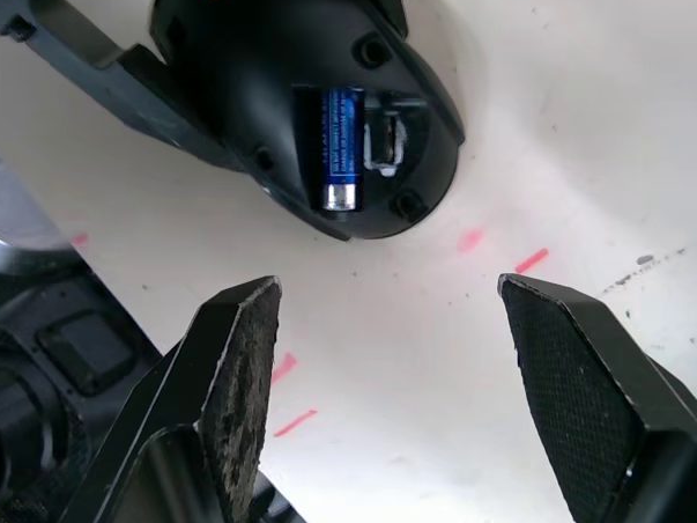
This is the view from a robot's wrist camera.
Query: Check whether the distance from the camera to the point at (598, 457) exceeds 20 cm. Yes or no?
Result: no
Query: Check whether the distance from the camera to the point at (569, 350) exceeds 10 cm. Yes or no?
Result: no
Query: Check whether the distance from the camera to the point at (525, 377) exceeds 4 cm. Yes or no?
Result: yes
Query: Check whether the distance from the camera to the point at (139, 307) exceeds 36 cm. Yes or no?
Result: no
